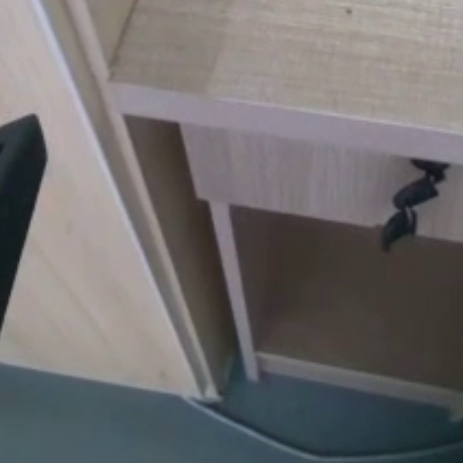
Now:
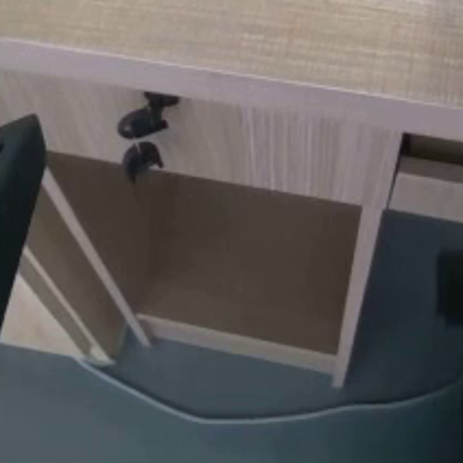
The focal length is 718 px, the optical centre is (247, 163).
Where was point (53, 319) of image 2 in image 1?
[186, 364]
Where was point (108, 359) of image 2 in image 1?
[216, 395]
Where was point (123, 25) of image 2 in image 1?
[417, 92]
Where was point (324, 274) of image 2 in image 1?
[446, 307]
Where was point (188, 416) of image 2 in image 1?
[303, 454]
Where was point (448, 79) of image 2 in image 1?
out of view
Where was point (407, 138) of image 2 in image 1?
out of view
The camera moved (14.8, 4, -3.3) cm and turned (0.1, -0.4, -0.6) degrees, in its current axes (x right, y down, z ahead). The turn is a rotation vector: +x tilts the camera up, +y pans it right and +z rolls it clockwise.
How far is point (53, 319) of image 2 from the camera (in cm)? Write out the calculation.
Match in image 1: (186, 364)
Lens distortion: small
With the camera's turn undone = (186, 364) rotated by (-0.1, 0.4, 0.6) degrees = (189, 365)
Parallax in x = 189 − 53 = 136 px
Pixels from centre = 189 − 247 = -58 px
Depth = (focal length × move right − pixels from centre × move ahead) ÷ parallax = (718 × 14.8 − (-58) × (-3.3)) ÷ 136 = (10626.4 − 191.4) ÷ 136 = 10435 ÷ 136 = 76.7 cm
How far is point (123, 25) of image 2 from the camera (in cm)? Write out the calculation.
Match in image 1: (417, 92)
Lens distortion: small
With the camera's turn undone = (417, 92) rotated by (-0.1, 0.4, 0.6) degrees = (423, 95)
Parallax in x = 423 − 123 = 300 px
Pixels from centre = 423 − 247 = 176 px
Depth = (focal length × move right − pixels from centre × move ahead) ÷ parallax = (718 × 14.8 − 176 × (-3.3)) ÷ 300 = (10626.4 − (-580.8)) ÷ 300 = 11207.2 ÷ 300 = 37.4 cm
